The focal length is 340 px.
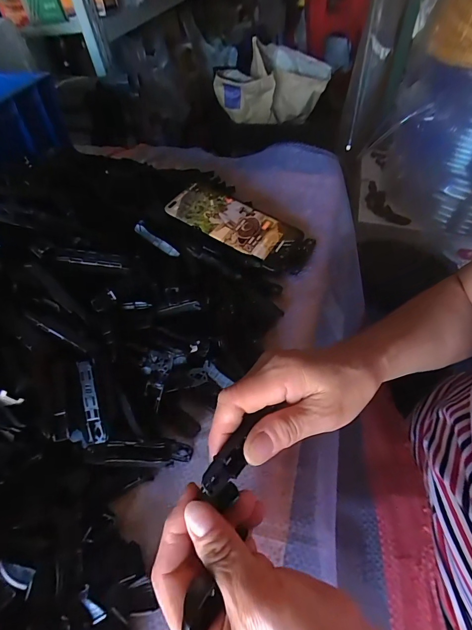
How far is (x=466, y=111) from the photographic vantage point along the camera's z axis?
2.111 feet

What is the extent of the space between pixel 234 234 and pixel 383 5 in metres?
0.877

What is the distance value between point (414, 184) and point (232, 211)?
54.7 centimetres

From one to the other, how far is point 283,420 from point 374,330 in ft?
0.472

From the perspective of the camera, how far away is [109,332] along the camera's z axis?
0.925 feet

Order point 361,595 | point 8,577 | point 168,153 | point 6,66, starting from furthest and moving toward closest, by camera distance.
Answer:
point 6,66
point 168,153
point 361,595
point 8,577

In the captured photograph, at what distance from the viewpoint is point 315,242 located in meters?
0.415

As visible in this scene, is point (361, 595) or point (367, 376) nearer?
point (367, 376)

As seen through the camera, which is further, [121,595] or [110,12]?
[110,12]

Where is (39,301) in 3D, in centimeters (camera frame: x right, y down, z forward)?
(-15.7, -1.0, 27.3)

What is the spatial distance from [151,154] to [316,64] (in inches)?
31.46

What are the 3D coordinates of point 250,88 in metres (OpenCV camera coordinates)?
(0.043, -0.667, 1.005)

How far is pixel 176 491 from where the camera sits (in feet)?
0.862

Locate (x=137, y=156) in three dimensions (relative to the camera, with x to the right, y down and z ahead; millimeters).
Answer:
(-182, -291, 629)

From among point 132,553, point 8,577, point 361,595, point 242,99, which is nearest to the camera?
point 8,577

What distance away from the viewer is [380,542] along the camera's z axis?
297 millimetres

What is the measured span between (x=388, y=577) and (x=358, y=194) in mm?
834

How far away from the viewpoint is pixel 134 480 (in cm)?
25.9

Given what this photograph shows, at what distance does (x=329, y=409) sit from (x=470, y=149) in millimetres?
764

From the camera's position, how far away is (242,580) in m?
0.159

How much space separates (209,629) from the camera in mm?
156

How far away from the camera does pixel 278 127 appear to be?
3.720 feet
